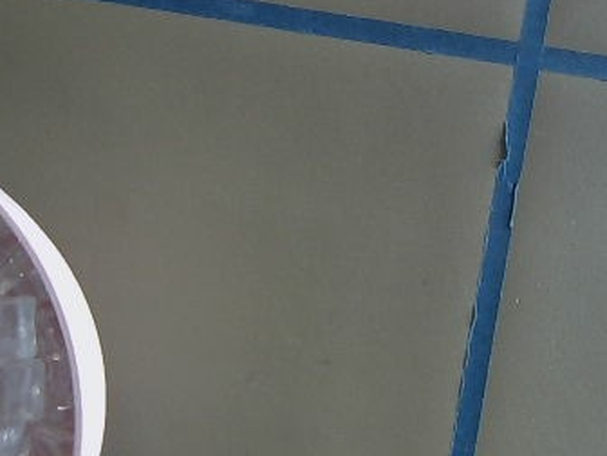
What's the length of the vector from the spot at pixel column 11, row 134 to the spot at pixel column 595, row 122? Answer in metres.
0.244

How far off is the spot at pixel column 378, row 230 from whoever took this picture? Answer in metres.
0.349

Measure the straight-line distance from the spot at pixel column 378, row 230 to the spot at pixel column 152, row 413. Answer in metres.
0.122

Distance between the spot at pixel column 125, row 143 and the spot at pixel column 492, row 185 please
Answer in metres.
0.155

Tell me how far into the scene the spot at pixel column 595, row 122 sits, measured from the camera. Answer in metres.
0.340

Does the gap between the lens and the spot at pixel column 152, row 413 exceed 0.5 m? Reply YES or NO.
NO.

In this photo, does the spot at pixel column 571, row 221 lie less than 0.2 m from the point the shot was taken from? Reply YES or NO.
NO.

